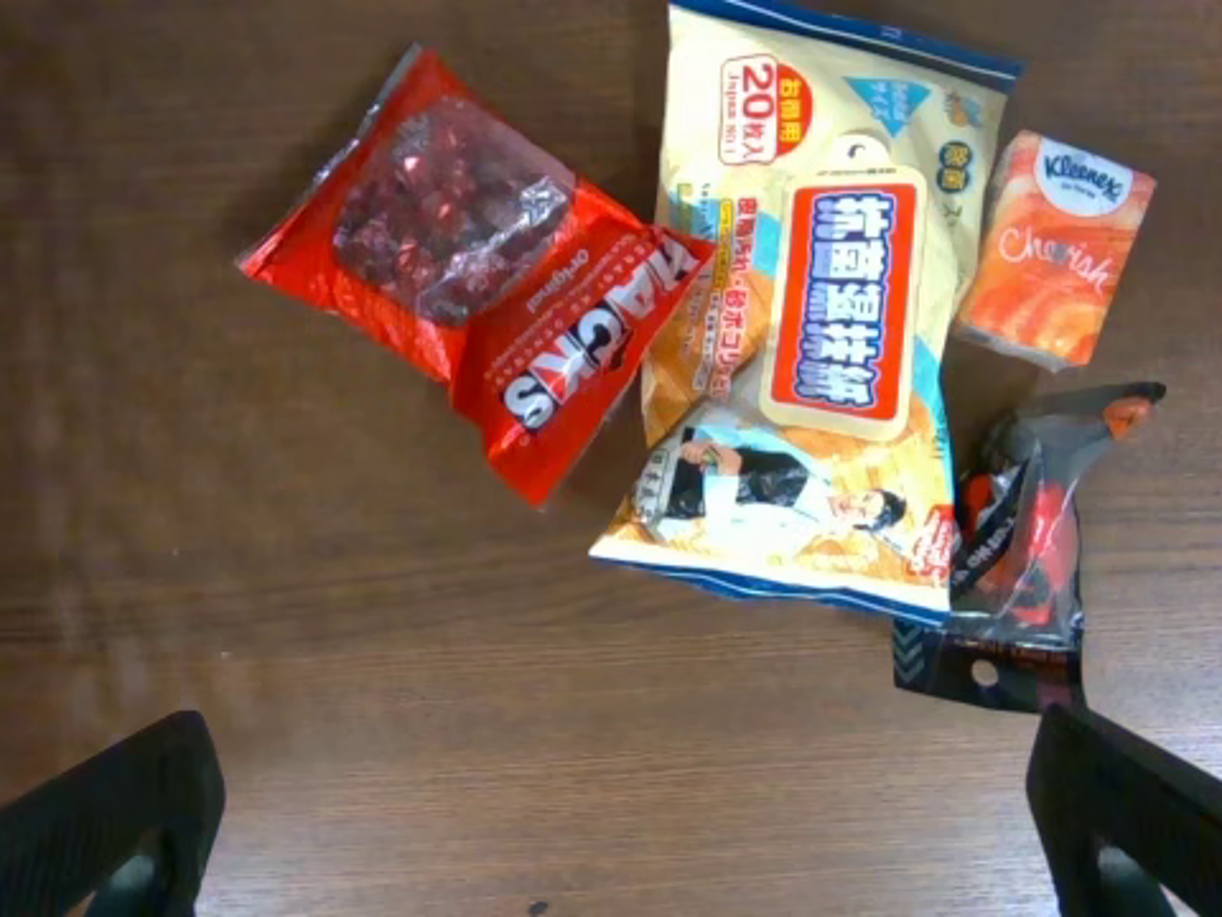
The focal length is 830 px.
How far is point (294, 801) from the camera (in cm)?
33.9
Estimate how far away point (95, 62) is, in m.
0.339
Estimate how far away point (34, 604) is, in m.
0.340
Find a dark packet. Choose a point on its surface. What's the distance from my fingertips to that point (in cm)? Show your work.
Where the fingertips would meet: at (622, 753), depth ~ 9.5 cm
Dark packet: at (994, 661), depth ~ 31.8 cm
Ahead = object depth - fingertip depth = 31.8 - 9.5 = 22.3 cm
Right of the fingertips ~ 14.2 cm
Down from the fingertips ~ 4.4 cm
Distance = sqrt(ahead**2 + right**2 + down**2) = sqrt(22.3**2 + 14.2**2 + 4.4**2) = 26.8 cm
